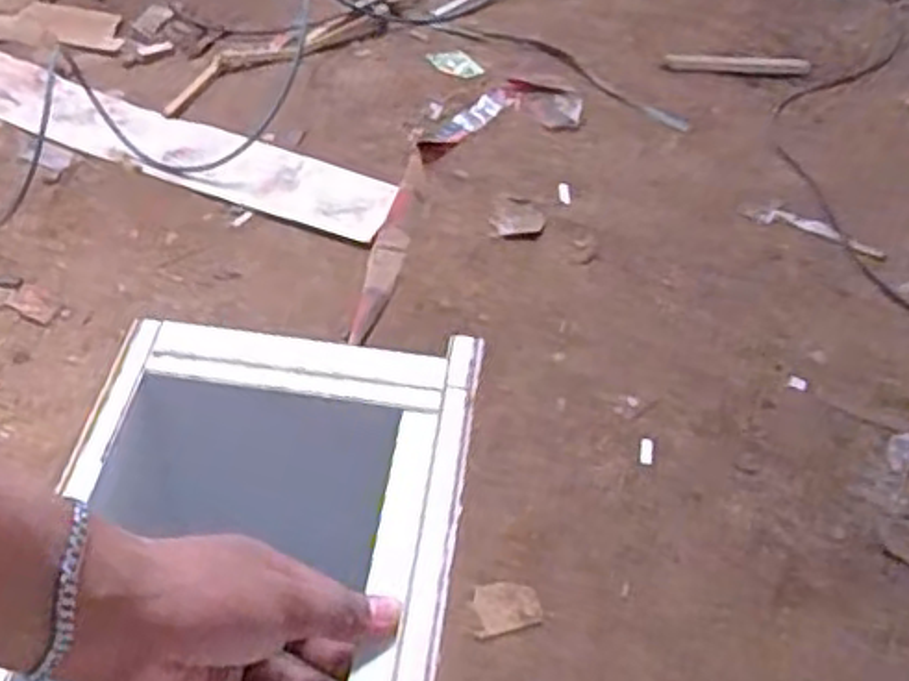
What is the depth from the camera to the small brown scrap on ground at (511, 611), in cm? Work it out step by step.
Edges: (472, 611), (543, 611)
Real size across the line of sight ≈ 7.5 cm
Size in the image = 543 - 472 = 71 px
Focal length ≈ 1030 px
Distance from the camera = focal length · real size / size in the image = 1030 · 7.5 / 71 = 108.8 cm
